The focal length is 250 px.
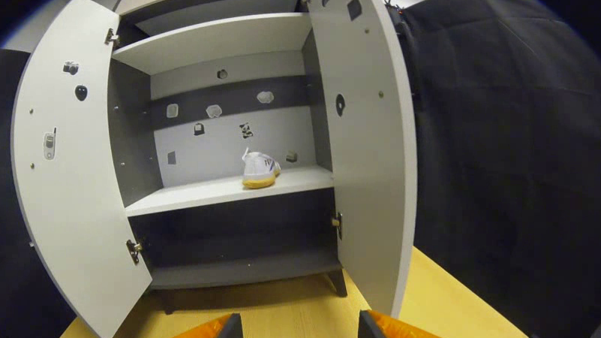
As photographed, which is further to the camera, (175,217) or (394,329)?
(175,217)

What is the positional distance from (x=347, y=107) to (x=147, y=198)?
0.53 metres

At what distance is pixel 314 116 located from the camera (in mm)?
658

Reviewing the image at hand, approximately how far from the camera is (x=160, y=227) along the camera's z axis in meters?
0.58

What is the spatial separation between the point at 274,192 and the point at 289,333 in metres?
0.34

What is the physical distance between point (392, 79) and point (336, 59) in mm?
165

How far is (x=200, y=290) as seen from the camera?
570 mm

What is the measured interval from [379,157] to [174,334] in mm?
603

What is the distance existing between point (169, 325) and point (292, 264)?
0.38 metres

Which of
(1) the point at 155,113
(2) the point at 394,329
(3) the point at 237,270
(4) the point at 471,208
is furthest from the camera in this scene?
(4) the point at 471,208

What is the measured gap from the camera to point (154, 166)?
2.081ft

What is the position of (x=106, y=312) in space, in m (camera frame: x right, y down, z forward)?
(-0.347, 0.262, 0.237)

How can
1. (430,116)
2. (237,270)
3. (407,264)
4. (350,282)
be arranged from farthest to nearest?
1. (430,116)
2. (350,282)
3. (237,270)
4. (407,264)

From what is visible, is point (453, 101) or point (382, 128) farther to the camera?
point (453, 101)

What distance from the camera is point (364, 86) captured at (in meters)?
0.27

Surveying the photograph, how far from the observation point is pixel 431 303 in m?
0.41

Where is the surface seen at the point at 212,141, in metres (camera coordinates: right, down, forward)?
(-0.265, -0.102, 0.694)

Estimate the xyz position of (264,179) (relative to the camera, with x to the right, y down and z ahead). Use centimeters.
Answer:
(-6.8, 2.1, 44.9)

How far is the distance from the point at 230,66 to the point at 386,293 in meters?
0.76

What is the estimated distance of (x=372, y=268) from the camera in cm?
30.6

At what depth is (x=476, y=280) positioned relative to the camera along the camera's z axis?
70.0cm

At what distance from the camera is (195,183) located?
67.6 cm
